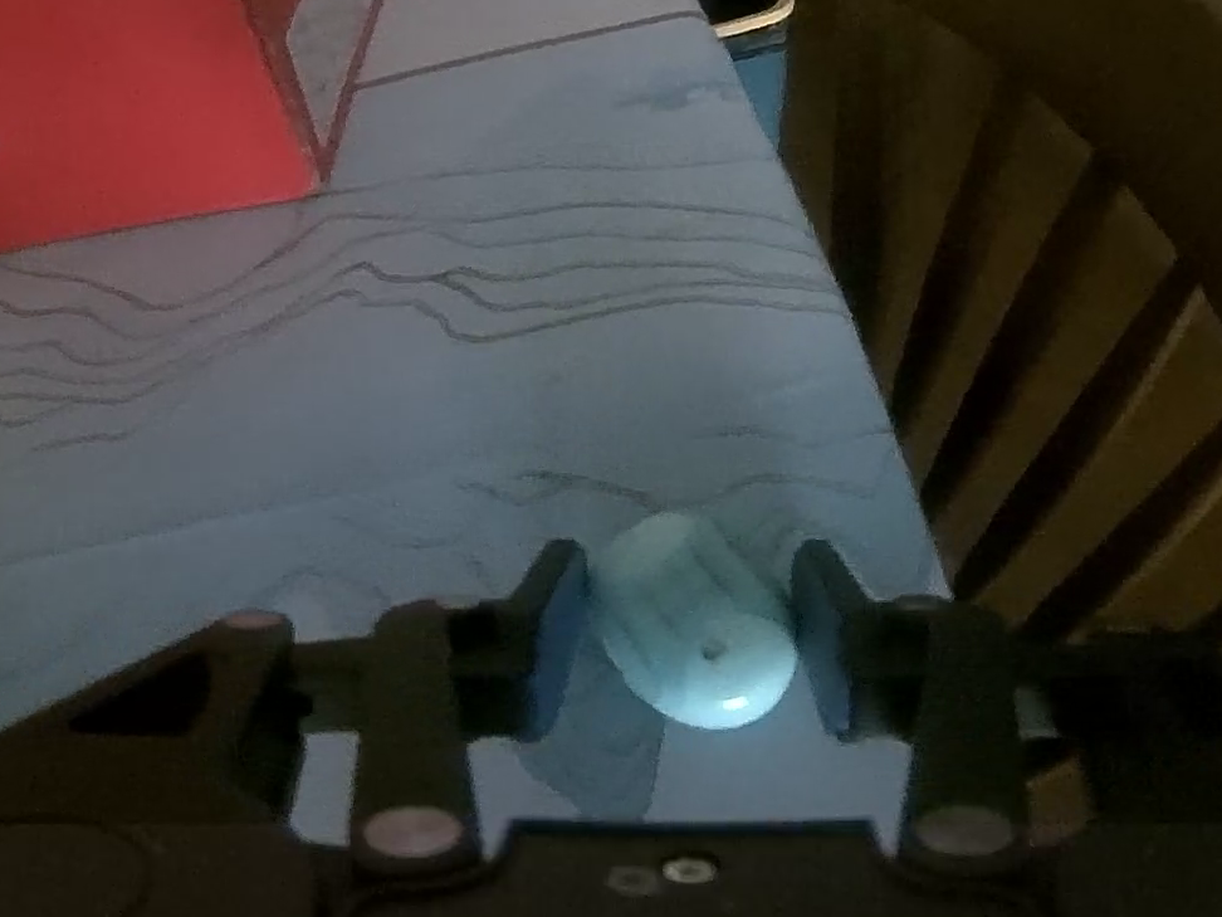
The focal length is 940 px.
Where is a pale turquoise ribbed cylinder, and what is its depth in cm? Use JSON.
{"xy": [702, 638], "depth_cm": 13.4}
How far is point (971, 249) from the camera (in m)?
0.41
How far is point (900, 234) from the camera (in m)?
0.45
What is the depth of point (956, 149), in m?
0.39
